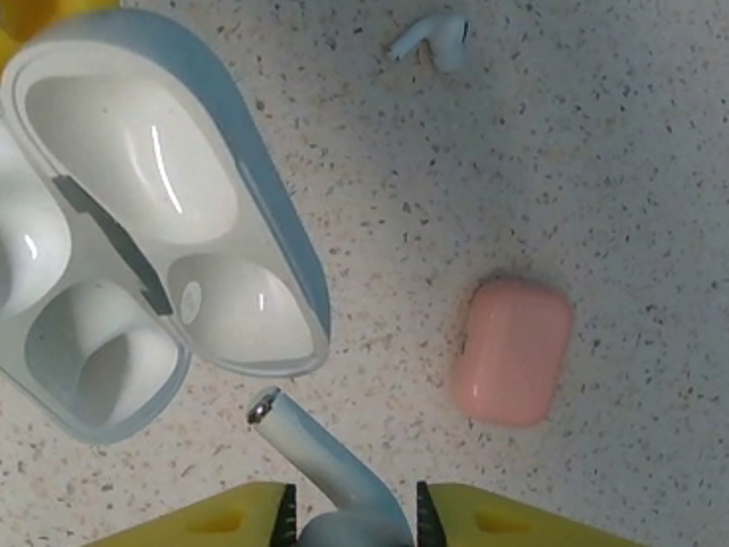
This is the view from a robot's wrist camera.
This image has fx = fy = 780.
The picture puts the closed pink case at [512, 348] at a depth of 12.3 in.
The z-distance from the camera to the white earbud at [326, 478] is 3.8 in.
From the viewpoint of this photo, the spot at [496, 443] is 13.4 in away.
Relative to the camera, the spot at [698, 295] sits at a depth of 14.3 in.
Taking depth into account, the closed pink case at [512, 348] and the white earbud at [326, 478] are 8.8 in apart.
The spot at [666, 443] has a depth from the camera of 14.5 in.
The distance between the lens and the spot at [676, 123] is 13.6 in.
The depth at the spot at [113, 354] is 4.1 in.
